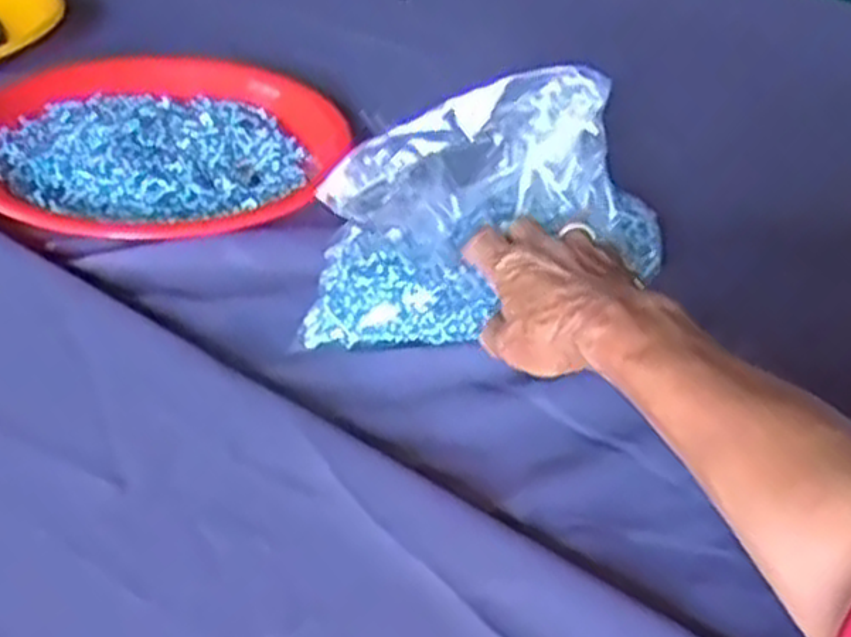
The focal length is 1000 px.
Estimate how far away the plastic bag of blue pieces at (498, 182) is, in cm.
57.5
